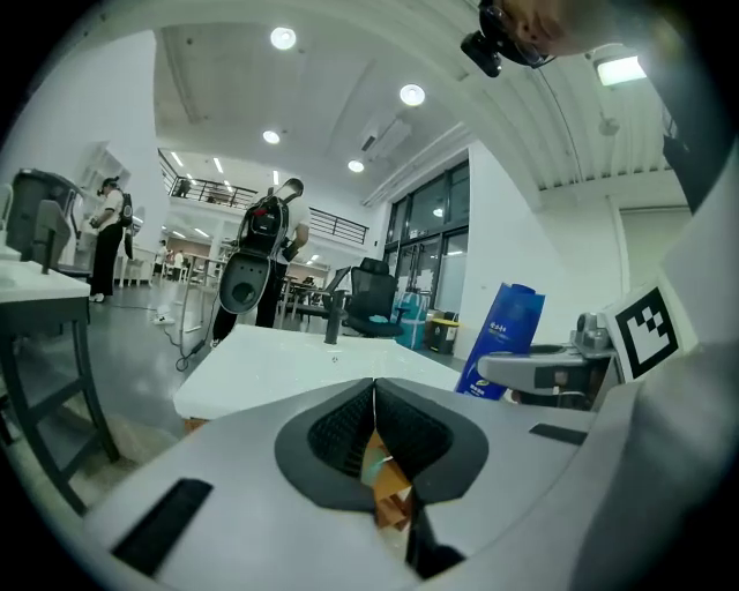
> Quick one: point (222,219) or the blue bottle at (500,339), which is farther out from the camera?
Point (222,219)
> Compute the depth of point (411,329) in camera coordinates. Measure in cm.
252.0 cm
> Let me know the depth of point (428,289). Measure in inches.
153.7 in
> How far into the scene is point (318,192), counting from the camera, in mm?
5749 mm
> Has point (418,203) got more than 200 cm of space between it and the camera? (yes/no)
Yes
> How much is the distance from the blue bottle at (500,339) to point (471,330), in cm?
281.0 cm
